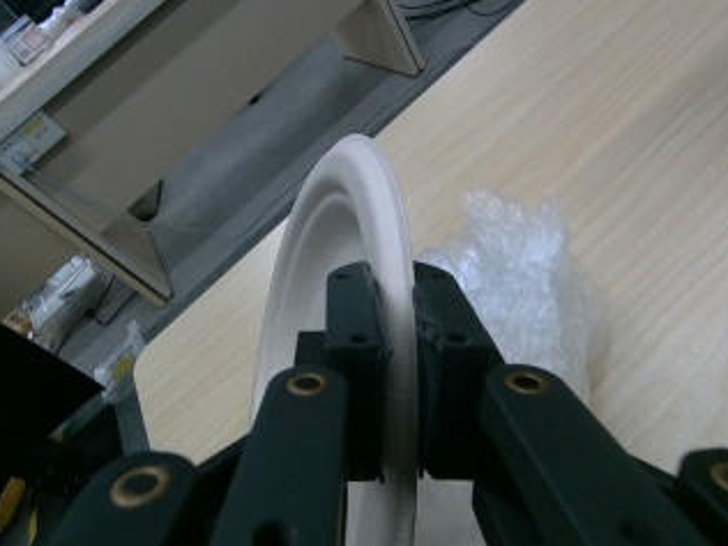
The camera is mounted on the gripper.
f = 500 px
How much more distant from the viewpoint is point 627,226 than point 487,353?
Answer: 0.212 m
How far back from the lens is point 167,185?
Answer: 2.350 m
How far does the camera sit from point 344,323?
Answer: 0.083 m
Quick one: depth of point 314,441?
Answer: 0.060 m
